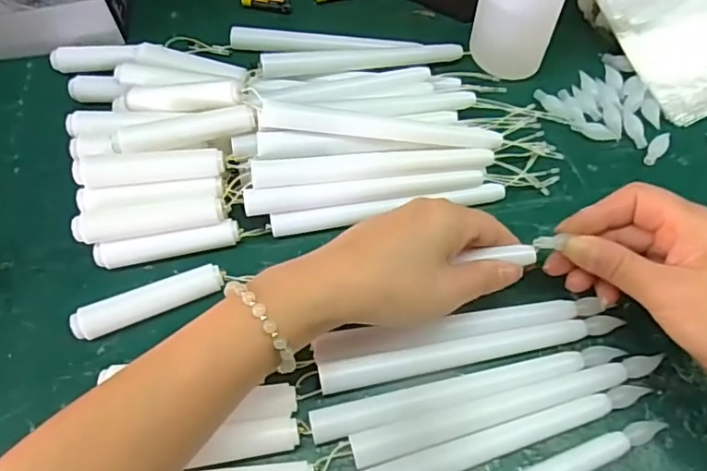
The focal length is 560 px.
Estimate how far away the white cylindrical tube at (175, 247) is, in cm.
35.0
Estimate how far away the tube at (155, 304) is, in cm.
33.4
